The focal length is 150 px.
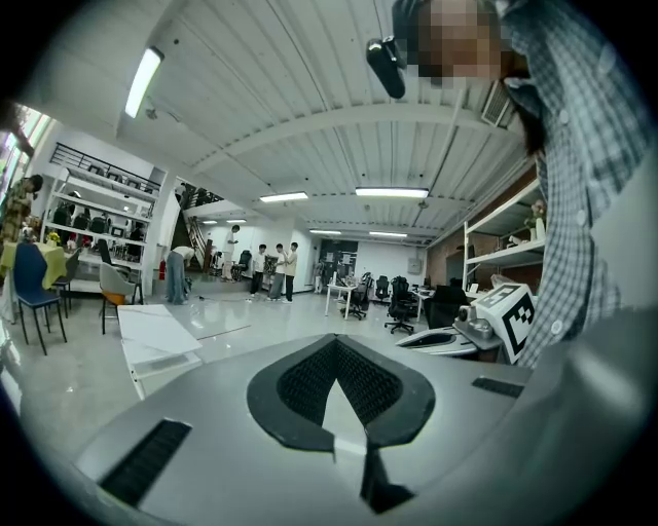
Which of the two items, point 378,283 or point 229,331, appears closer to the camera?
point 229,331

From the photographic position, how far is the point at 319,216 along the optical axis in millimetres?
5121

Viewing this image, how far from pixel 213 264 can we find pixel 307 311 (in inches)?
170.42

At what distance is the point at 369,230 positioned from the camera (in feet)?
16.806

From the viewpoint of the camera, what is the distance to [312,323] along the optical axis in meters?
2.922

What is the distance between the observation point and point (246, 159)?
238.6cm

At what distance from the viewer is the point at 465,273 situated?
5.706ft

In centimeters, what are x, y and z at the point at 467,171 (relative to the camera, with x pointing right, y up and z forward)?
(217.2, 147.5, 182.6)

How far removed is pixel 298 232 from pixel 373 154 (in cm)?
375.8

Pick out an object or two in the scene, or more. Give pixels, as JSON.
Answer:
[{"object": "white low table", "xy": [154, 331]}, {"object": "plaid sleeve", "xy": [576, 205]}, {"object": "glossy floor", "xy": [62, 380]}]

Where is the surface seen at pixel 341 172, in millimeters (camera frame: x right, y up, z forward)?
(160, 1653, 2617)

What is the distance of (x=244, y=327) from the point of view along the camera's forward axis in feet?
6.930

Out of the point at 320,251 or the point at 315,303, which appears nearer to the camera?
the point at 315,303

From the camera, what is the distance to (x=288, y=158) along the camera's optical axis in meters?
2.369

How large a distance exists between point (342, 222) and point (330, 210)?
98.1cm

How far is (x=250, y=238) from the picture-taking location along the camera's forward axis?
529.7 centimetres

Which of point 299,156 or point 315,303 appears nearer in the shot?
point 299,156

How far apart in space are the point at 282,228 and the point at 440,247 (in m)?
5.266
